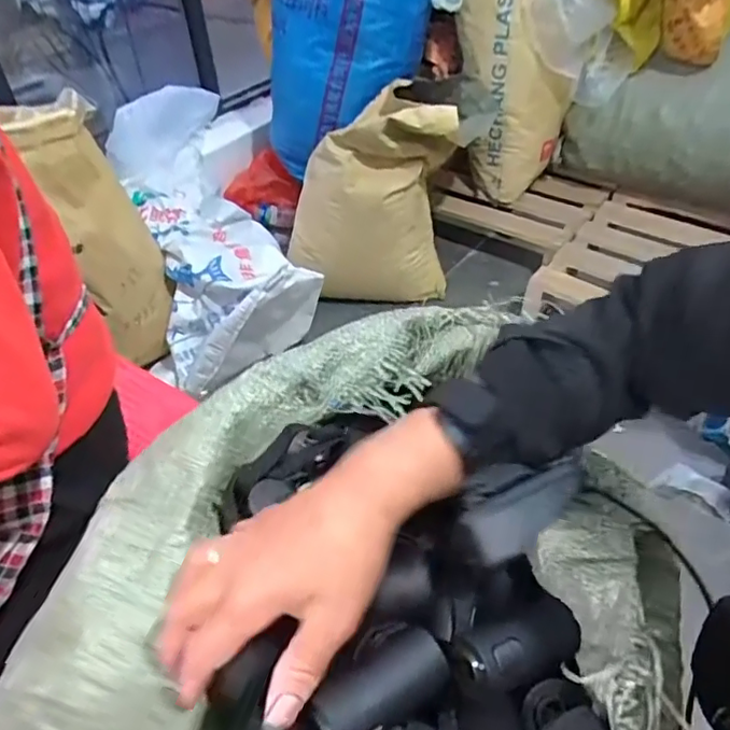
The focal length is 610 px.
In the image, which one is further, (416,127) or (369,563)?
(416,127)

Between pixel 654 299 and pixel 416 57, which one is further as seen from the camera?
pixel 416 57

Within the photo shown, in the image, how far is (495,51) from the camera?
5.082 feet

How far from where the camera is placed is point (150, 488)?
1.229 feet

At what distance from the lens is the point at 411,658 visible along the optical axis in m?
0.278

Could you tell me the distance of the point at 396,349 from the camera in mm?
408

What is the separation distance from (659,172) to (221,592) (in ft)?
5.334

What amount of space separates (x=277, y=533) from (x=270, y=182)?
1.730 metres

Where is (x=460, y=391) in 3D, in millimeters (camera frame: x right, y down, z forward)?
(48, 13, 304)

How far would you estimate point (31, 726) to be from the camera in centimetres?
29.9

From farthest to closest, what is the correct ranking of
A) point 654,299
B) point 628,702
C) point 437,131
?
point 437,131 → point 654,299 → point 628,702

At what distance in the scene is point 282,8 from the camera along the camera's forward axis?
4.971 feet

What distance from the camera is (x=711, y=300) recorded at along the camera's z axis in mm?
265

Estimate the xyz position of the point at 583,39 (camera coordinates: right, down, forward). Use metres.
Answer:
(0.524, -0.783, 1.464)

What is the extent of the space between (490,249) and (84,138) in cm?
110.1

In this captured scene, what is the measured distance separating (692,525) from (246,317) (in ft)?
3.201

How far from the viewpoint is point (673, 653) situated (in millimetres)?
327

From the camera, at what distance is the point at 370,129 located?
4.476 feet

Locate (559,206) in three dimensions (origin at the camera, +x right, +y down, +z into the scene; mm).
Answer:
(564, -460, 1758)

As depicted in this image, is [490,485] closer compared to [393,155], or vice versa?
[490,485]

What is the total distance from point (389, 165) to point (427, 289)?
1.184ft

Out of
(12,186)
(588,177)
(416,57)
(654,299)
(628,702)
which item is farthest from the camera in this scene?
(588,177)

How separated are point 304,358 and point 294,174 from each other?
156.8 cm
